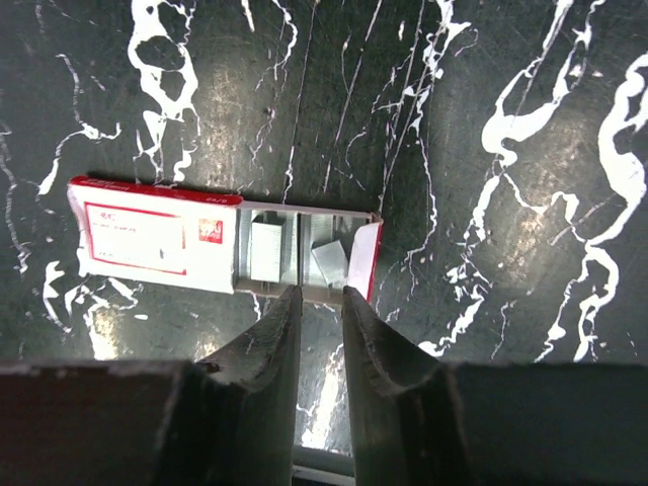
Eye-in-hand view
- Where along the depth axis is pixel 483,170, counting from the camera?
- 14.7 cm
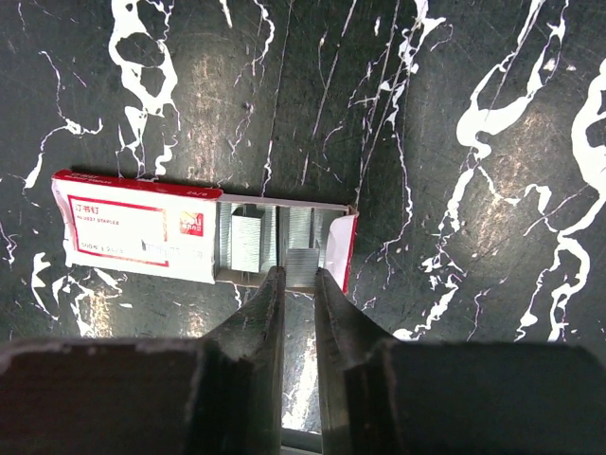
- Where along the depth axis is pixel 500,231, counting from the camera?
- 15.0 cm
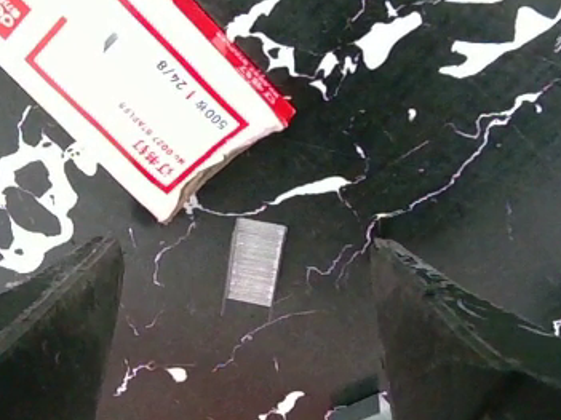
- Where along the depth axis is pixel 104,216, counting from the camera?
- 15.9 cm
